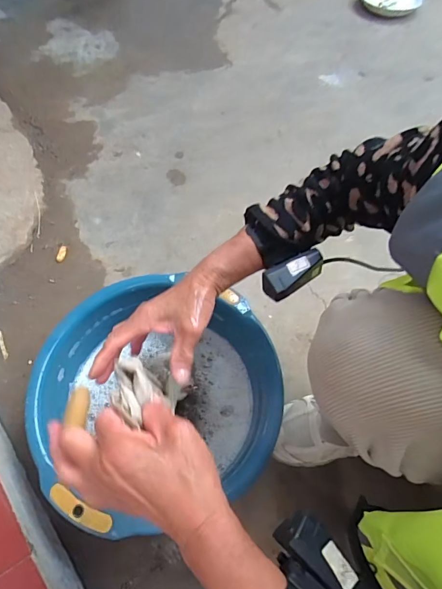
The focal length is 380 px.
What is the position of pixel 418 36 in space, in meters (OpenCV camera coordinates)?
(0.571, -0.753, 1.170)

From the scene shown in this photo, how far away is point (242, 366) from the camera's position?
601 millimetres

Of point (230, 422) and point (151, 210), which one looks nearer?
point (230, 422)

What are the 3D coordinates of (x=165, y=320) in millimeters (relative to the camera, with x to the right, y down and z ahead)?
(-58, 27, 393)

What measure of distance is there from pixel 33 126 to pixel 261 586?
1047 mm

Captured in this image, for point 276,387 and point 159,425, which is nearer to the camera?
point 159,425

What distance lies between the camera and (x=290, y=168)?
888 millimetres

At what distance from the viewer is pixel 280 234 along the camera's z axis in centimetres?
40.7

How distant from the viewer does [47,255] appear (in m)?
0.754

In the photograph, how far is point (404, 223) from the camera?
0.263 m

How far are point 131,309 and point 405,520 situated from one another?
44.7 cm

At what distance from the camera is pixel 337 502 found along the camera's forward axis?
57.7cm

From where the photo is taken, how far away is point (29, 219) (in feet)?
2.572

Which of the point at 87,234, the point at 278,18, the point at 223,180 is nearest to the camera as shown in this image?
the point at 87,234

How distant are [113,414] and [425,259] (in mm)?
240

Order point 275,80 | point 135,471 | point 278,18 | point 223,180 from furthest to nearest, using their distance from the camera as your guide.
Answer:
point 278,18 > point 275,80 > point 223,180 > point 135,471

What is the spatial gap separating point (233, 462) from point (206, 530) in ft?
0.940

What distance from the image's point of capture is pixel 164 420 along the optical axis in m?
0.285

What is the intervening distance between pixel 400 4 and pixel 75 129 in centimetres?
104.8

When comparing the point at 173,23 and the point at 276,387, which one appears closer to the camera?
the point at 276,387

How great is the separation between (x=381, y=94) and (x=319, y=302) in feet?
2.153

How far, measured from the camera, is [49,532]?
49.3cm

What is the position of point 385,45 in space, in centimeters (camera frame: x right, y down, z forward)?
(47.0, -71.6, 114.7)
